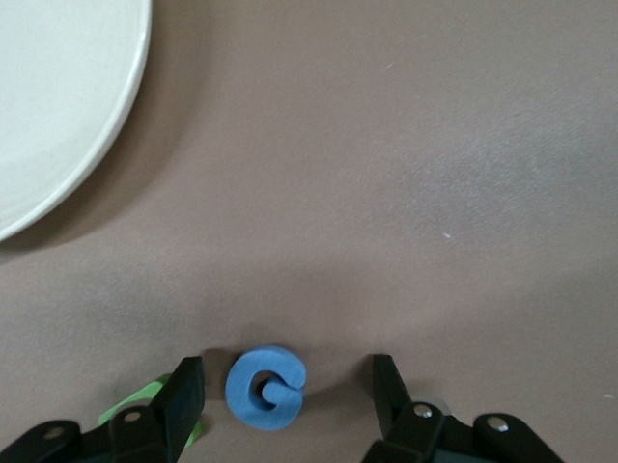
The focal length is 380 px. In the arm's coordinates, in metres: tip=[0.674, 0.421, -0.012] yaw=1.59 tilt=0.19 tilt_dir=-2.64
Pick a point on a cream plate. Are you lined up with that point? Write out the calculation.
Cream plate: pixel (71, 53)
Where the gripper would land: (286, 368)
Gap right in the image ≈ -0.089 m
Gap up in the image ≈ 0.139 m
Image right, in the arm's axes = (cos(yaw), sin(yaw)) = (cos(1.59), sin(1.59)) = (-0.019, 1.000)
Image up, in the arm's axes = (-sin(yaw), cos(yaw)) = (-1.000, -0.019)
Move = gap right × image right + gap up × image up = -0.089 × (-0.019, 1.000) + 0.139 × (-1.000, -0.019) = (-0.137, -0.092) m
Target = tip + move = (0.674, 0.421) + (-0.137, -0.092) = (0.537, 0.329) m
Length of the move = √((-0.137)² + (-0.092)²) = 0.165 m
Lined up (within 0.02 m)? 0.165 ≥ 0.02, so no
